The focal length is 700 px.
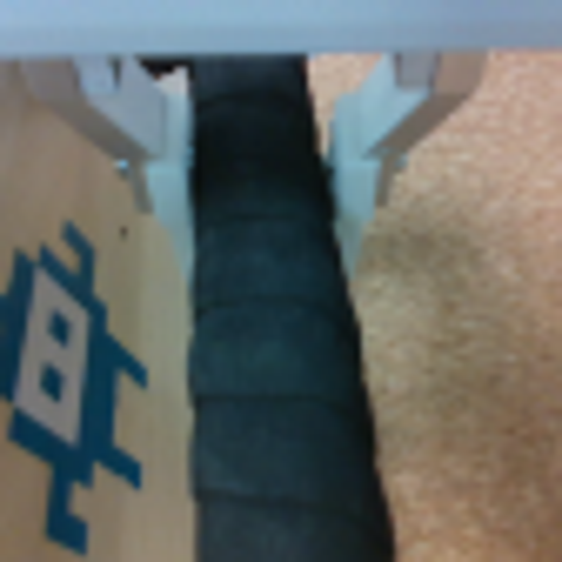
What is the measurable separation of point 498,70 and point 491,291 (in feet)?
0.418

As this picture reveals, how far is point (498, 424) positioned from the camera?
9.88 inches

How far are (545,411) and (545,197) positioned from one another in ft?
0.317

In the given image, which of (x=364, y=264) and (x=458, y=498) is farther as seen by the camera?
(x=364, y=264)

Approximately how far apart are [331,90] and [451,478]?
8.65 inches

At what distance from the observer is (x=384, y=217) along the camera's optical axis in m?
0.320

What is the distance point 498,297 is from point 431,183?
0.228ft

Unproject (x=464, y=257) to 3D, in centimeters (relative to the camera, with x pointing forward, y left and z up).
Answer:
(29.4, -7.4, 1.0)

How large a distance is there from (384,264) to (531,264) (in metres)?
0.060

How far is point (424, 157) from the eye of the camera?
1.088ft

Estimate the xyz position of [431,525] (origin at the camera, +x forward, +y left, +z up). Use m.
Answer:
(0.240, -0.049, -0.082)

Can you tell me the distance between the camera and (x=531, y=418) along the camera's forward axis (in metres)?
0.248

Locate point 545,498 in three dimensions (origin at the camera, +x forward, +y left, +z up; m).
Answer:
(0.232, -0.084, -0.071)

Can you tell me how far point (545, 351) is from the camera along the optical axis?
26.0 centimetres

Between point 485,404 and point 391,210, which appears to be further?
point 391,210

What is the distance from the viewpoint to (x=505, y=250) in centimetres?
28.9

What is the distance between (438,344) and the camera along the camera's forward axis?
27.6 centimetres

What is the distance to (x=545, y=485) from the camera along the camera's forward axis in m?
0.234

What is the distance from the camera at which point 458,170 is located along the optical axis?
321mm
